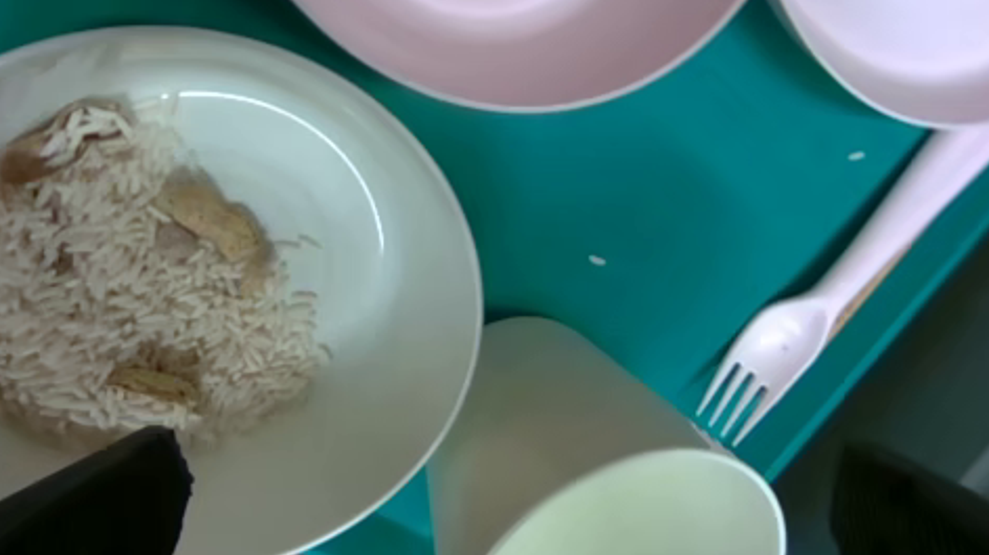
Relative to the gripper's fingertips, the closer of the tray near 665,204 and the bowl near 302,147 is the bowl.
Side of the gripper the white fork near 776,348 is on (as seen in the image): right
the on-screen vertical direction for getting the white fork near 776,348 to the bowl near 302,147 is up
